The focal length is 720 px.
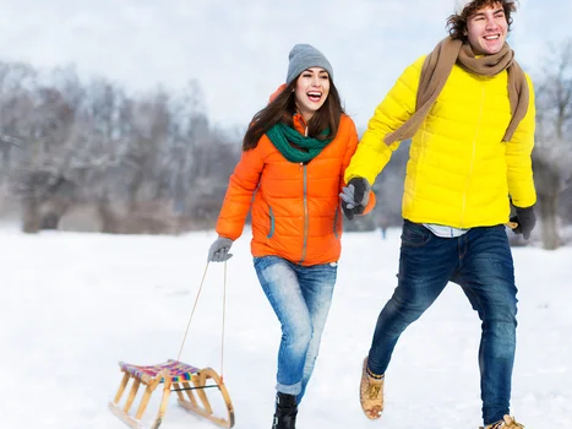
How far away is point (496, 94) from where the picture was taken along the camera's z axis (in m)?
3.24

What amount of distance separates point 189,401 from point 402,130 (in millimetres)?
2352

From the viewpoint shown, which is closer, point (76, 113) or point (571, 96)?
point (571, 96)

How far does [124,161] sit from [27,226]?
979 centimetres

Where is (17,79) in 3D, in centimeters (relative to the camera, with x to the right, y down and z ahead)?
(-1370, -692, 3764)

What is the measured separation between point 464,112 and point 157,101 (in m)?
39.8

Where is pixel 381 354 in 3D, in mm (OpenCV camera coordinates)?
(507, 744, 3821)

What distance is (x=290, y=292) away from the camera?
3567 millimetres

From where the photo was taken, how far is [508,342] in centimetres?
325

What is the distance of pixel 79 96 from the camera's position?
129 feet

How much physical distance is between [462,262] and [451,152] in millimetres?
525

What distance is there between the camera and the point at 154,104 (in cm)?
4159

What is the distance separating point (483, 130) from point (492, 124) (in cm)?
6

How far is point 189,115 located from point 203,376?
39109 millimetres

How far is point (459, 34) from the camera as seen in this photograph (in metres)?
3.34

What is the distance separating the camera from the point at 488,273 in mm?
3279

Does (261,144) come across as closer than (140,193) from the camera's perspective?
Yes

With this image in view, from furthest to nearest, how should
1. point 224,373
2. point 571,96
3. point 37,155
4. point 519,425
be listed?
point 37,155
point 571,96
point 224,373
point 519,425

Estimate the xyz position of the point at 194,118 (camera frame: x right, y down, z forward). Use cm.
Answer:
(-534, -560, 4244)

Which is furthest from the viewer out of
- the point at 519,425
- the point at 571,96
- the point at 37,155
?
the point at 37,155

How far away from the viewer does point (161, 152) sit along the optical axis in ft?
130

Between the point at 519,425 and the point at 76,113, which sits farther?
the point at 76,113

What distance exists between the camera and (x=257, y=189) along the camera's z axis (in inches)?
148
